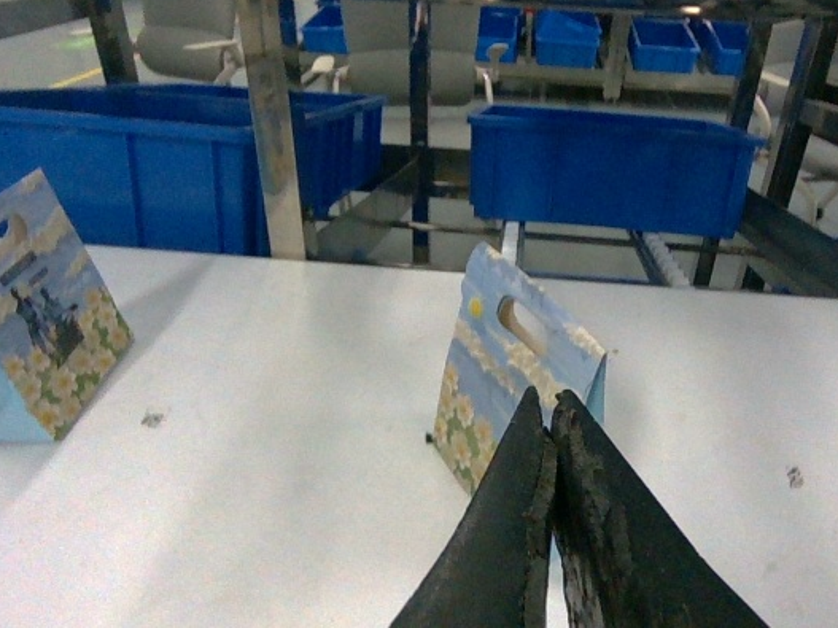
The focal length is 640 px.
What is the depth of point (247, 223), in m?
0.74
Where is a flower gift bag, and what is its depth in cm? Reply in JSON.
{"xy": [40, 302], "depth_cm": 44.8}
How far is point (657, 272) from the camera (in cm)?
91.0
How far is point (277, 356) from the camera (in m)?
0.54
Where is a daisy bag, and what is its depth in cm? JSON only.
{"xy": [511, 366], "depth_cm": 37.3}
